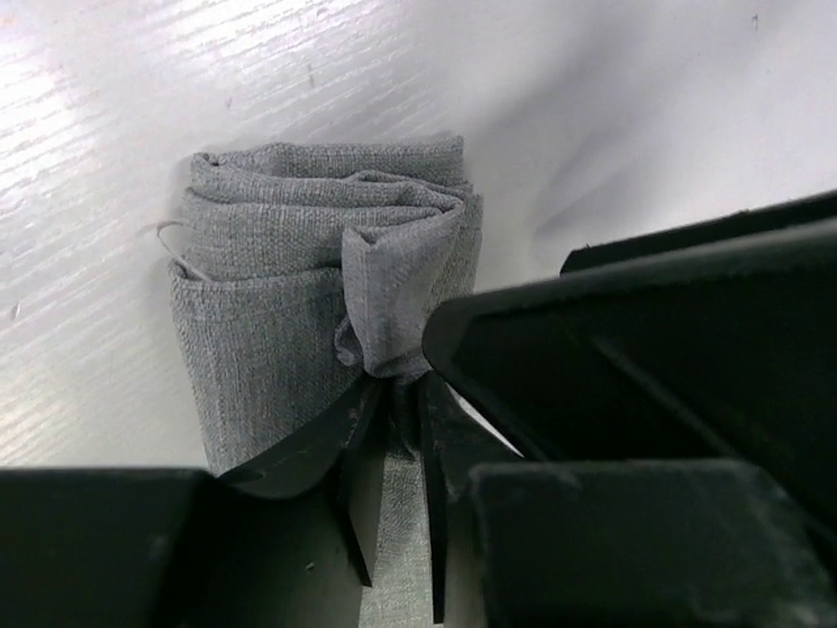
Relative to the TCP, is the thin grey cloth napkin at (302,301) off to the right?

No.

